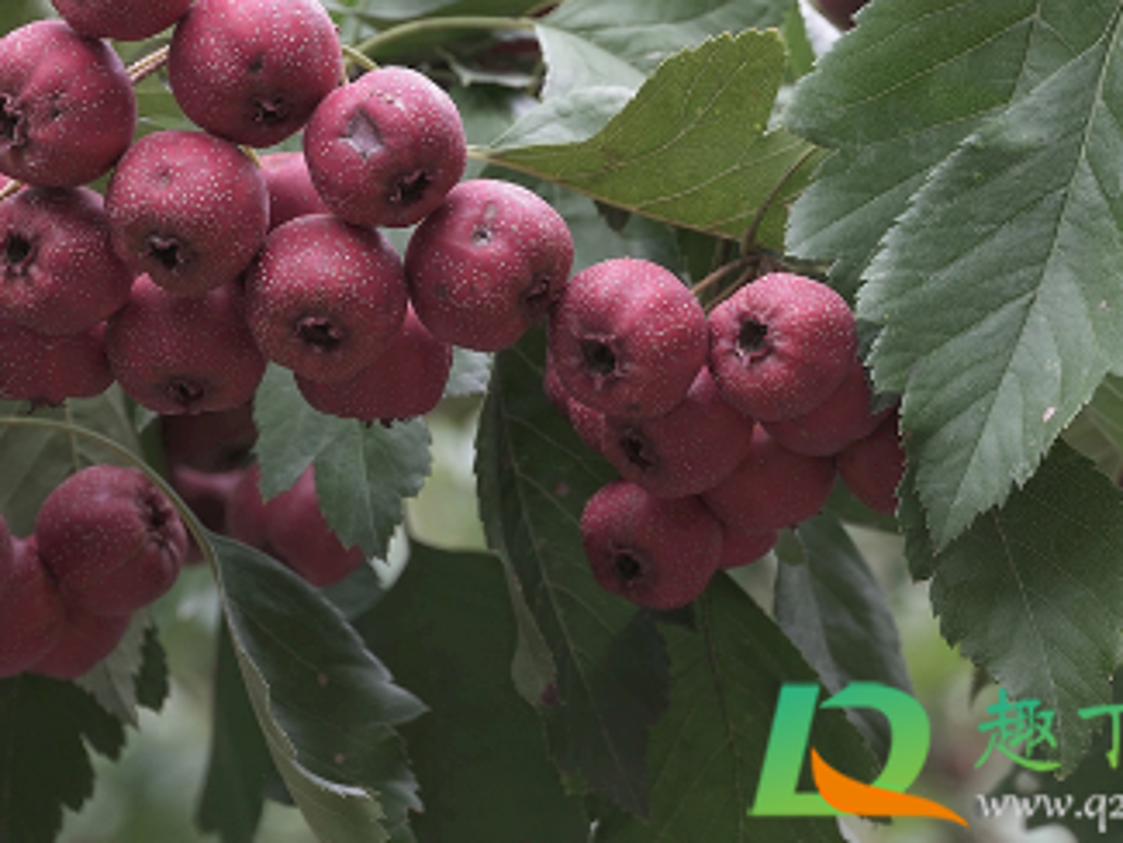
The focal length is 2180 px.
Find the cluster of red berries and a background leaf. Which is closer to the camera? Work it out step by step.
Cluster of red berries: at (209, 202), depth ≈ 24.7 cm
Background leaf: at (561, 589), depth ≈ 30.0 cm
Comparison: 24.7 < 30.0
Answer: cluster of red berries
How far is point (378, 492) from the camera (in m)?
0.293
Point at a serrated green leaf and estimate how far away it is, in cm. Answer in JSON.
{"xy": [1031, 281], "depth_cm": 24.8}
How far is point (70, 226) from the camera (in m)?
0.256
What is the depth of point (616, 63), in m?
0.312
